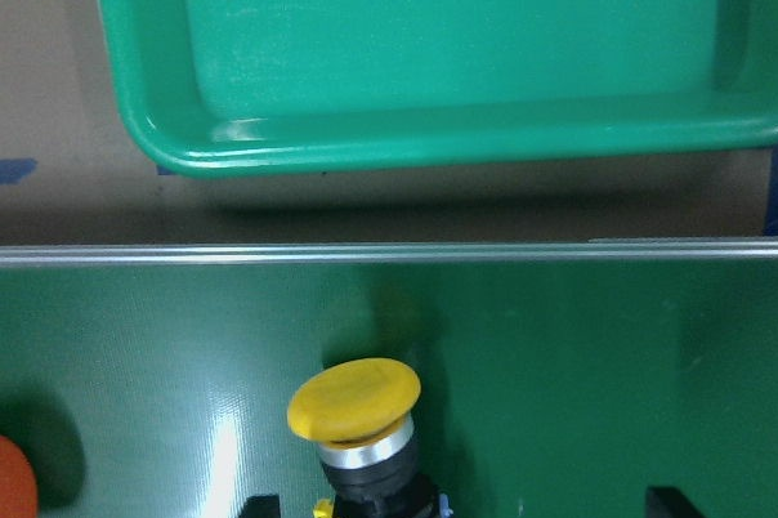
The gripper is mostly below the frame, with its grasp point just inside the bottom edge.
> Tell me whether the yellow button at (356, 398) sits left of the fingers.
Yes.
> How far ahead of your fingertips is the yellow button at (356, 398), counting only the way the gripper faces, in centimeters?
Approximately 1.3cm.
